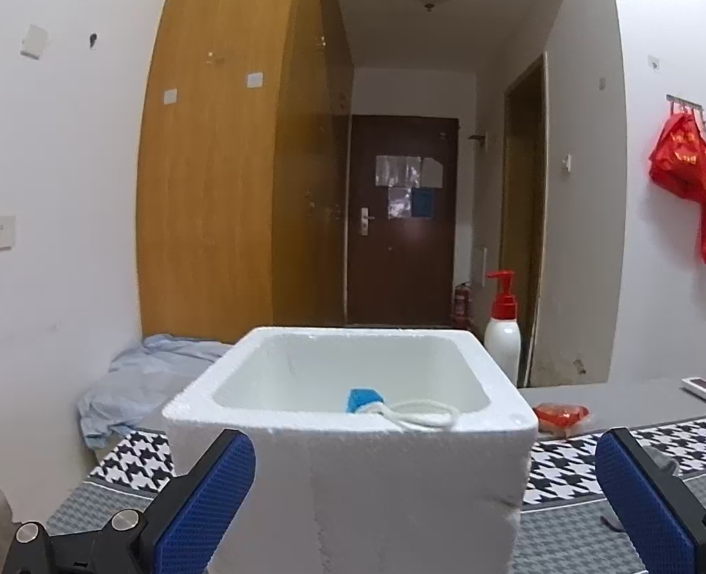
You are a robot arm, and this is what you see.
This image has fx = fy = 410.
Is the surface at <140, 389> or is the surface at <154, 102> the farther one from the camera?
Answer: the surface at <154, 102>
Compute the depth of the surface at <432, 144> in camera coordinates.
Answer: approximately 3.79 m
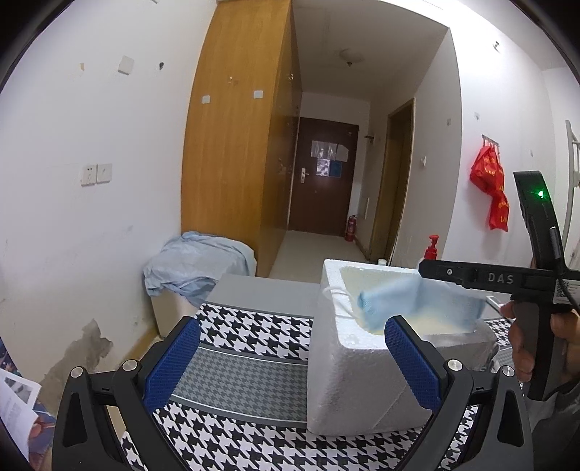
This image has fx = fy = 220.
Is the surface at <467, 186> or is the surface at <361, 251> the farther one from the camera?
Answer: the surface at <361, 251>
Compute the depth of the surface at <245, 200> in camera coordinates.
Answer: approximately 1.40 m
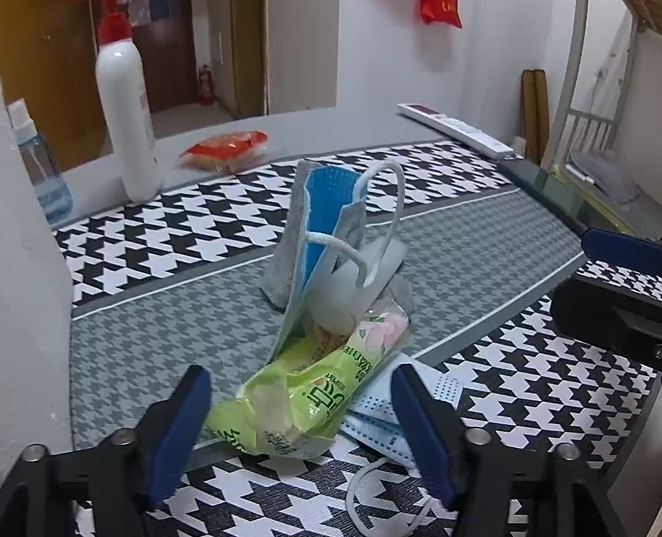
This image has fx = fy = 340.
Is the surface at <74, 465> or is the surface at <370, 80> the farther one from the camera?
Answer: the surface at <370, 80>
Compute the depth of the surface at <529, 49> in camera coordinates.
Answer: approximately 1.49 m
